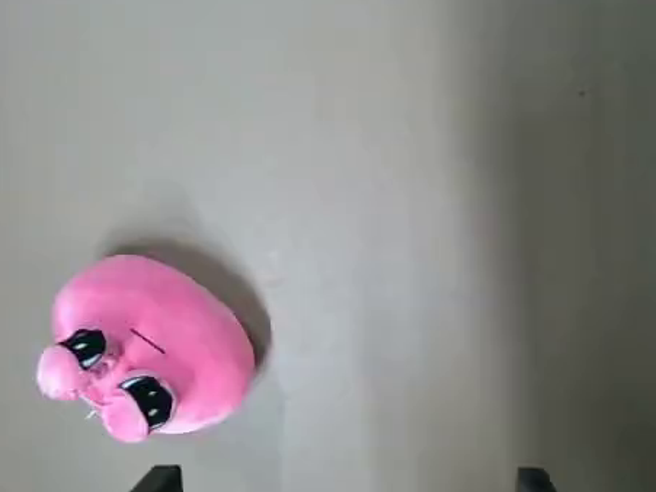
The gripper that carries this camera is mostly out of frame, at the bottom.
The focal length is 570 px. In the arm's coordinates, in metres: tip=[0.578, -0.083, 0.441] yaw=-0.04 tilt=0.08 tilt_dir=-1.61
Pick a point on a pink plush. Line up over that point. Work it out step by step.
Pink plush: at (150, 350)
Spot straight below the gripper: (382, 252)
Gap right in the image ≈ -0.201 m
Gap up in the image ≈ -0.066 m
Image right, in the arm's axes = (cos(yaw), sin(yaw)) = (cos(-0.04), sin(-0.04)) = (0.999, -0.040)
Image up, in the arm's axes = (-sin(yaw), cos(yaw)) = (0.040, 0.999)
Move = gap right × image right + gap up × image up = -0.201 × (0.999, -0.040) + (-0.066) × (0.040, 0.999) = (-0.203, -0.058) m
New position = tip + move = (0.578, -0.083) + (-0.203, -0.058) = (0.375, -0.141) m
Distance to move = √((-0.203)² + (-0.058)²) = 0.211 m
Lined up before moving (within 0.02 m)? 0.211 ≥ 0.02, so no
